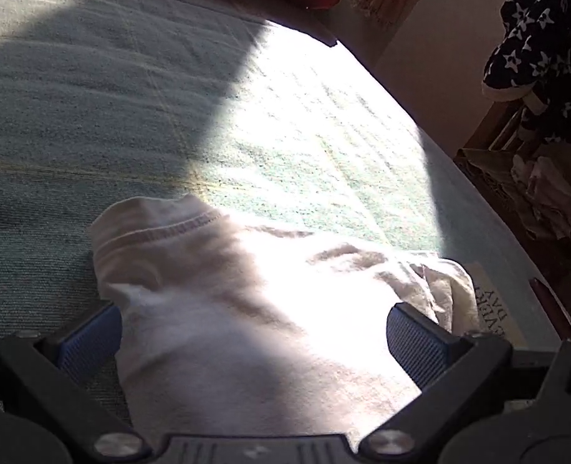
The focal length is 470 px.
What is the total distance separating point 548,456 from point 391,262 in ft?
0.785

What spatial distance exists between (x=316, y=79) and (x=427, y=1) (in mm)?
1392

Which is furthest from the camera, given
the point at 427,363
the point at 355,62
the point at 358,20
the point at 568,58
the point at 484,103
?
the point at 358,20

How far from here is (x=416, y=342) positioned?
123mm

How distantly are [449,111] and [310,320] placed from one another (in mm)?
1521

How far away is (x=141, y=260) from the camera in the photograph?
184 mm

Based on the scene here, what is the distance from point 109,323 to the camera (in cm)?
12.6

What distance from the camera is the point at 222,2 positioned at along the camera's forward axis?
0.576 meters

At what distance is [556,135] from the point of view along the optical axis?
1.066 meters

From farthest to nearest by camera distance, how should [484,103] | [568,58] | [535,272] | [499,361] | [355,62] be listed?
[484,103], [568,58], [355,62], [535,272], [499,361]

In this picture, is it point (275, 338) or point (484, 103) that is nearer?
point (275, 338)

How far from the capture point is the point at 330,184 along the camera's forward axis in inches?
14.56

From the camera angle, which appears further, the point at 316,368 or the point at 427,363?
the point at 316,368

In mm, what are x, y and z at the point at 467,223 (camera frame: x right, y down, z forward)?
(193, -7, 467)

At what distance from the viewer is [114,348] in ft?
0.425

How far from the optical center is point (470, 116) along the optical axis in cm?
148.3

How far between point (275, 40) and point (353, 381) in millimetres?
471

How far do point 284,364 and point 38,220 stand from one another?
130mm

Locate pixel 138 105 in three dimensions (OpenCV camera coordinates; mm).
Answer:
(-101, -87, 301)

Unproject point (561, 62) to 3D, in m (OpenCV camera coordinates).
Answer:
(0.676, -0.393, 0.925)

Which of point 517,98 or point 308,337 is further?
point 517,98

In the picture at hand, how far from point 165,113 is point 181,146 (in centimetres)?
3.6

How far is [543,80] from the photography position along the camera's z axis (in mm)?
953
